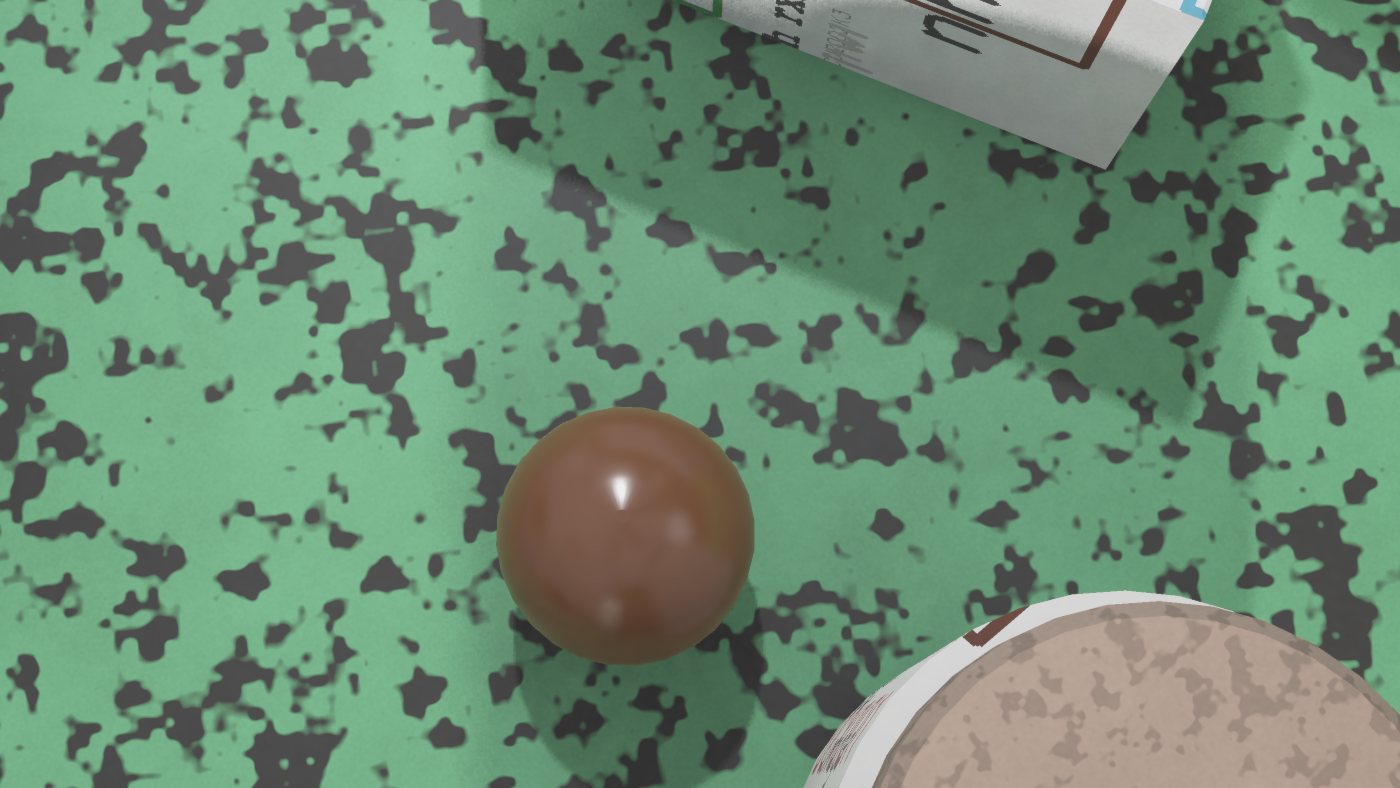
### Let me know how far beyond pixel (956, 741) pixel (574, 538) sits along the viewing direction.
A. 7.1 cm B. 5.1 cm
A

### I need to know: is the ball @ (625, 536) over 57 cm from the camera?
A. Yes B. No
B

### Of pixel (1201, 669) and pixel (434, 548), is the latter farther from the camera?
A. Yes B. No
A

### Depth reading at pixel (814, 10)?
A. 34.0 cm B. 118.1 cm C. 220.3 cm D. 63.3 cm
A

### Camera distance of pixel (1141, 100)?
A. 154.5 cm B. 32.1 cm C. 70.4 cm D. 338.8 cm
B

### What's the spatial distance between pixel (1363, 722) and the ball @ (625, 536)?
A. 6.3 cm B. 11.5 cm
B

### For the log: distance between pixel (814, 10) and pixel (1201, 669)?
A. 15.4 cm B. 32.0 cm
A

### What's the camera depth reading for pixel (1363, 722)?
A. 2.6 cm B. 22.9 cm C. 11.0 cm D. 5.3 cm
B

